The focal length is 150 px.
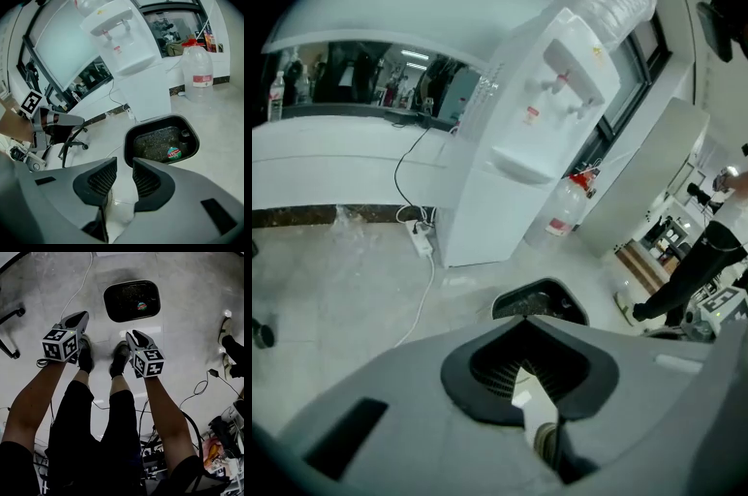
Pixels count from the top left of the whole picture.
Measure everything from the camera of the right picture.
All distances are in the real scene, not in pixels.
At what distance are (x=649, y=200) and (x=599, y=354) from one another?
1.571m

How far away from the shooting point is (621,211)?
1.076 meters

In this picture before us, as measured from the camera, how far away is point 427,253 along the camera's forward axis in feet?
1.840

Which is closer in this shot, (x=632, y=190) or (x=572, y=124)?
(x=572, y=124)

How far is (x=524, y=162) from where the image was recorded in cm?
32.6

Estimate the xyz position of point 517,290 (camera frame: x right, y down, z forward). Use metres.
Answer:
(0.039, 0.102, 0.345)

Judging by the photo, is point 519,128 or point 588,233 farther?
point 588,233

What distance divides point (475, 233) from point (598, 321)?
2.605ft

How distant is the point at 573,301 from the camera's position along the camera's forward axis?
0.385 m

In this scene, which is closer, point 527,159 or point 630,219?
point 527,159

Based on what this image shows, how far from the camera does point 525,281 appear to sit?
2.243ft

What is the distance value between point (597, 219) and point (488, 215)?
4.413ft

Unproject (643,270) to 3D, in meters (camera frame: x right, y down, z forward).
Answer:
(1.917, 0.320, 1.418)

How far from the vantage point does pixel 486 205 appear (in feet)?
1.346

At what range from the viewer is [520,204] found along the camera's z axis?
45.9 centimetres

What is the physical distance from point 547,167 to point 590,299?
802 mm

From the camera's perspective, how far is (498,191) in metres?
0.387
